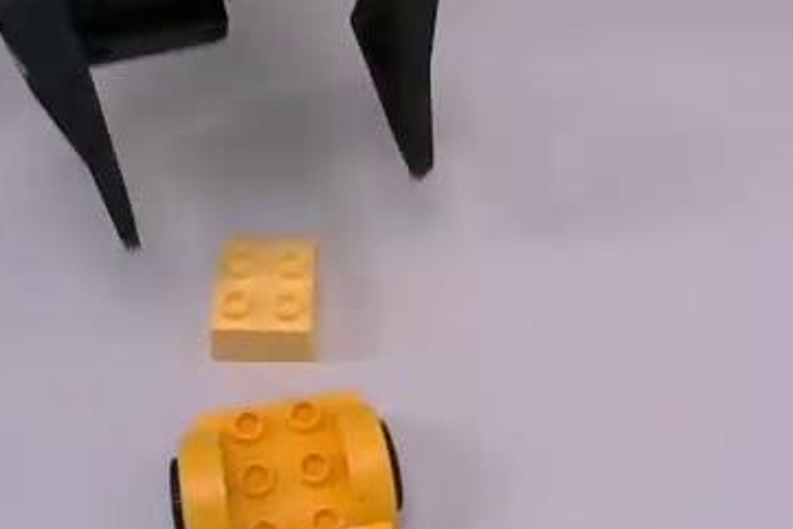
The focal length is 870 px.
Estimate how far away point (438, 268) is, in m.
0.308
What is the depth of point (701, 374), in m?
0.285
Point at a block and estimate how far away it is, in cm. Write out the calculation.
Position in the image: (264, 297)
Opposite edges: (263, 238), (263, 361)
Apparent size = 361 - 238 = 123 px
Real size ~ 4.2 cm
Distance = focal length * real size / apparent size = 870 * 4.2 / 123 = 29.7 cm
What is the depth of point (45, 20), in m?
0.237
